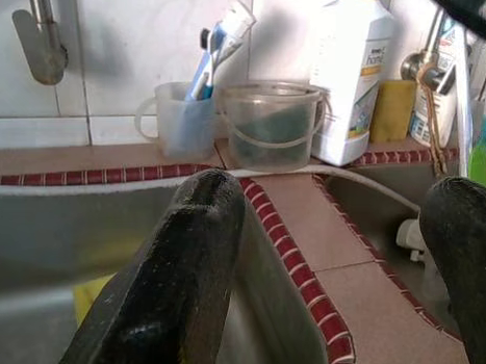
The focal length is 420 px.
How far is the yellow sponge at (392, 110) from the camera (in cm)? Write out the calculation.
Physical span: about 9.1 cm
Edges: (386, 140), (400, 81)
Span in the image = sqrt((400 - 386)^2 + (140 - 81)^2) = 61 px
Distance = focal length * physical span / span in the image = 420 * 9.1 / 61 = 62.7 cm
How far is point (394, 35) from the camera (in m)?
0.602
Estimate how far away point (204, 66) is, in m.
0.442
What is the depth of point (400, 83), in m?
0.609
